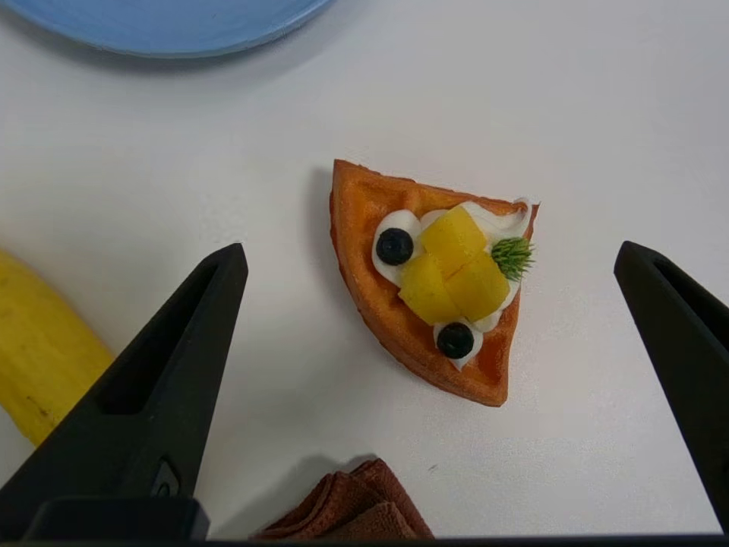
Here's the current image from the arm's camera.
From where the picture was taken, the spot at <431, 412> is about 0.208 m away.
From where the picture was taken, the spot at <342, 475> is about 0.188 m away.
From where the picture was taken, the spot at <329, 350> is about 0.210 m away.
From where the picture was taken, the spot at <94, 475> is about 0.065 m away.
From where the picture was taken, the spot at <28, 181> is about 0.217 m away.
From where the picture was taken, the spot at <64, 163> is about 0.218 m away.
